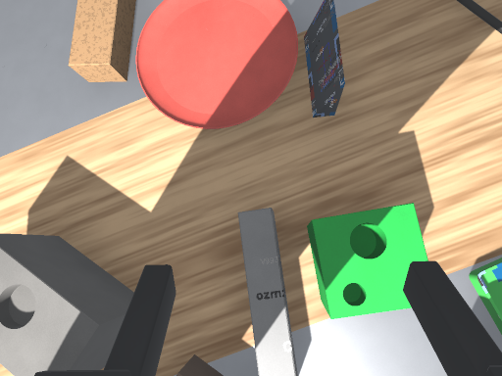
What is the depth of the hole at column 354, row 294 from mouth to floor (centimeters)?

1.5 centimeters

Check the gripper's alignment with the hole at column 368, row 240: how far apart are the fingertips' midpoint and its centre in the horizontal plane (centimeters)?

4.7 centimeters

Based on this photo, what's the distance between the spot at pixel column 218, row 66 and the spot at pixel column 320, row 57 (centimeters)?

9.2 centimeters

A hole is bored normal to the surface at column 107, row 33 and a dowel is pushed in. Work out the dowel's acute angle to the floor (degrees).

89°

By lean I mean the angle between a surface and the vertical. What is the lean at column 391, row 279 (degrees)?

90°

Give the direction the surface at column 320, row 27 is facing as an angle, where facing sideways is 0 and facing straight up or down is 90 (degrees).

18°

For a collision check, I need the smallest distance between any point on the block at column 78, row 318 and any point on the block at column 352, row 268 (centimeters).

13.8 centimeters

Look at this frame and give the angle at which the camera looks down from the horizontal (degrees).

78°

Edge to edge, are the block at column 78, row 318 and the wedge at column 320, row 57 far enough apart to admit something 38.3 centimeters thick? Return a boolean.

False

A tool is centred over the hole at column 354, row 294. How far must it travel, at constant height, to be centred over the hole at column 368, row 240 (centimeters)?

3.2 centimeters

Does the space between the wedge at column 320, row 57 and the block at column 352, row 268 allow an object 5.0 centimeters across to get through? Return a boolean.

True

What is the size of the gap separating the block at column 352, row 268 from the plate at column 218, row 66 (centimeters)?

10.0 centimeters

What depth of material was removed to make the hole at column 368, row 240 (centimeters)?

2.6 centimeters

